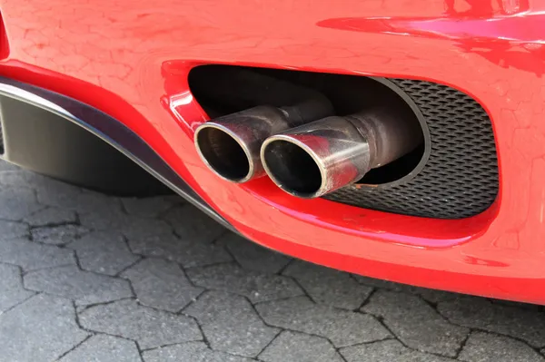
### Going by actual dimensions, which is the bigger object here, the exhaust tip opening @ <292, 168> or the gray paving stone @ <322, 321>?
The gray paving stone

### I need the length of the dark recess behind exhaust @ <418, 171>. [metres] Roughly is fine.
Around 0.4 m

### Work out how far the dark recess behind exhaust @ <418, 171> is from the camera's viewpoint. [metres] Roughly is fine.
Around 1.3 m

